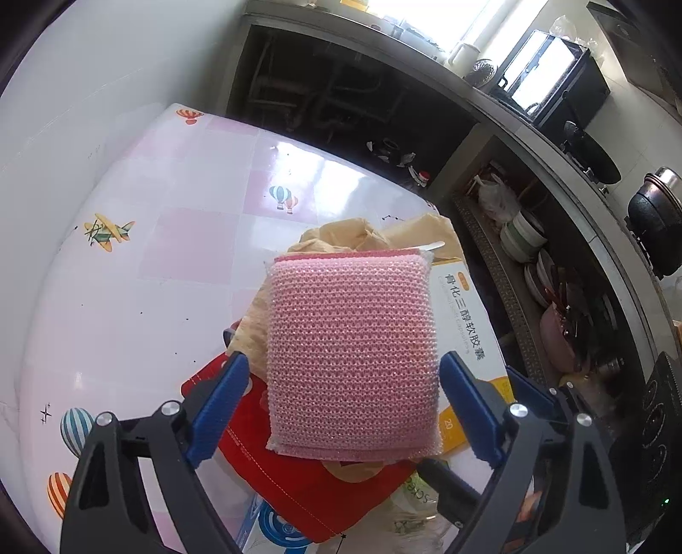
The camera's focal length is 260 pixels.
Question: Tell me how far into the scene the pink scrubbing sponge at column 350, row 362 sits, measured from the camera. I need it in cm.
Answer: 11.1 cm.

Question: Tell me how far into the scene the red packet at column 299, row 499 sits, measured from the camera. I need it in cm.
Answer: 11.3 cm.

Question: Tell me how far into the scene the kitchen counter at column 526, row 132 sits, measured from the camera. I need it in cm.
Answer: 53.9 cm.

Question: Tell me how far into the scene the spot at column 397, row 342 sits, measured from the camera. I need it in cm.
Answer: 11.1 cm.

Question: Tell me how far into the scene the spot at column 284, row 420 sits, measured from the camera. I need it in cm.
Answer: 11.0 cm.

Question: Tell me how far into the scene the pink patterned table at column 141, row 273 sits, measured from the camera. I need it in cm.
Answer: 18.6 cm.

